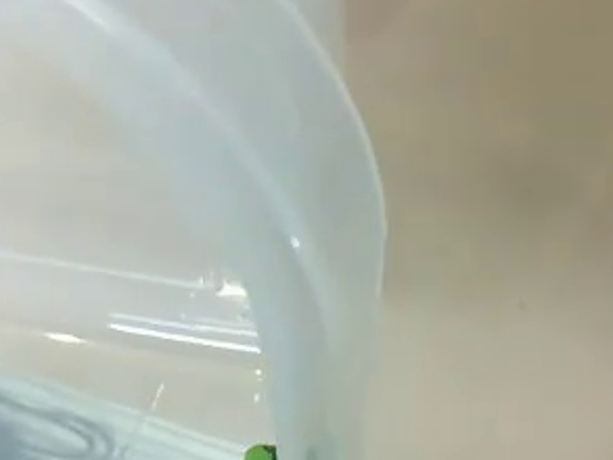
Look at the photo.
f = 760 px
- Of the two, the spot at pixel <480, 78> and the spot at pixel <455, 245>, which one is farther back?
- the spot at pixel <455, 245>
- Compare the depth of the spot at pixel <609, 425> and the spot at pixel <335, 36>. Which is farther?
- the spot at pixel <609, 425>
- How far does the camera sit from the spot at pixel <561, 51>? A rough figure will do.
- 23 cm
